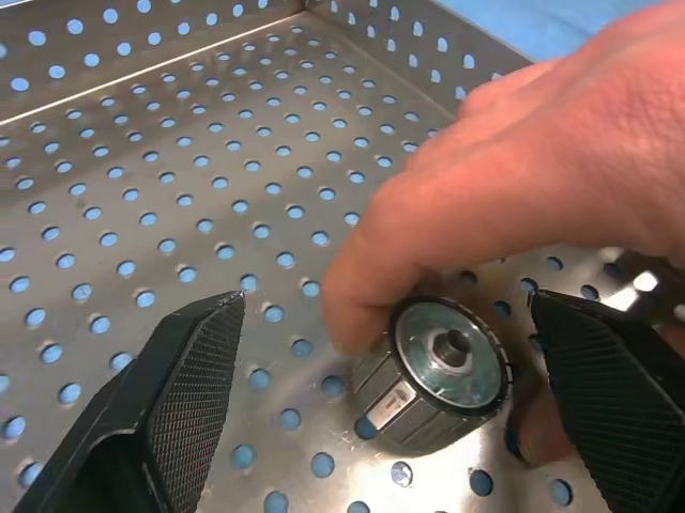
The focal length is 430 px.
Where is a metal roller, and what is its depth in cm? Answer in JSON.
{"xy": [434, 382], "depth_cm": 10.7}
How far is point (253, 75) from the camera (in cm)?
22.7
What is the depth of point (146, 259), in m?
0.159
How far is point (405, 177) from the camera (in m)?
0.090
